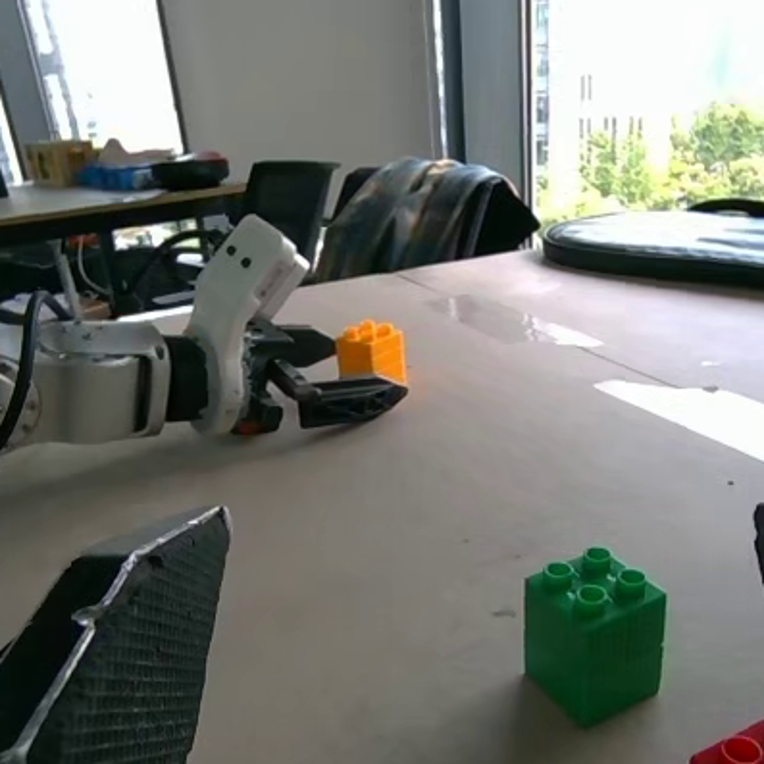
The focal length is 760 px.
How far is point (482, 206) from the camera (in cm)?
92.5
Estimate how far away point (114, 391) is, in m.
0.380
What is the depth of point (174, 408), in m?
0.404
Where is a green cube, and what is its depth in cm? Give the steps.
Location: (597, 616)
Endpoints: (526, 636), (662, 636)
Size in pixels = 662 - 526 = 136 px
Physical size: about 4.1 cm
Distance = focal length * physical size / size in pixels = 760 * 4.1 / 136 = 22.9 cm
